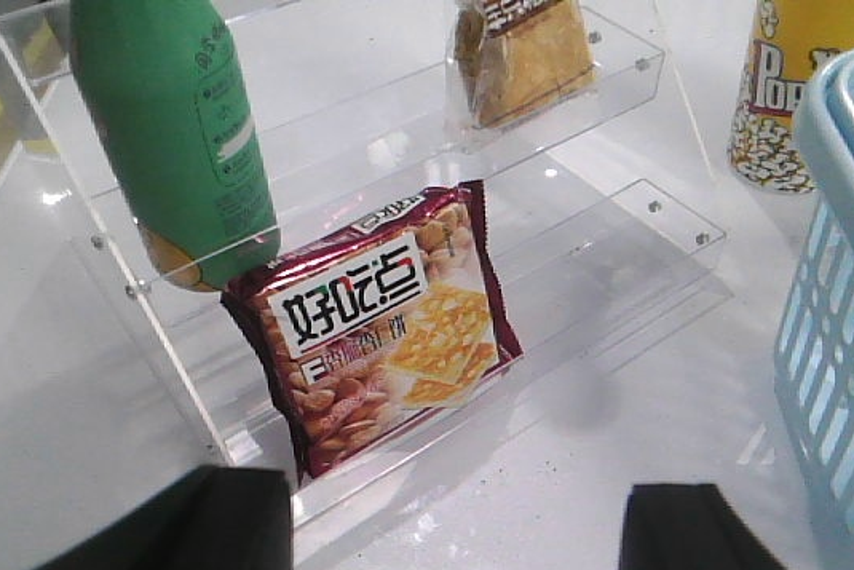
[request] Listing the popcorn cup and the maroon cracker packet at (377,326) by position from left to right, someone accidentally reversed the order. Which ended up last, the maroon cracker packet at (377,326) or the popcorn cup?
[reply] The maroon cracker packet.
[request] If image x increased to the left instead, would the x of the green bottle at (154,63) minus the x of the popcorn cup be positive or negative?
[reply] Positive.
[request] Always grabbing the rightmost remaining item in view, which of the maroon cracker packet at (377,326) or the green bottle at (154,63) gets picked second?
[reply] The green bottle.
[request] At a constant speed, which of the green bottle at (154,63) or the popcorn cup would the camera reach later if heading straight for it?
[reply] The popcorn cup.
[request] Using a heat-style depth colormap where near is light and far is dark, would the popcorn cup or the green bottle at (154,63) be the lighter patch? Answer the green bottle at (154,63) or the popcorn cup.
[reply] The green bottle.
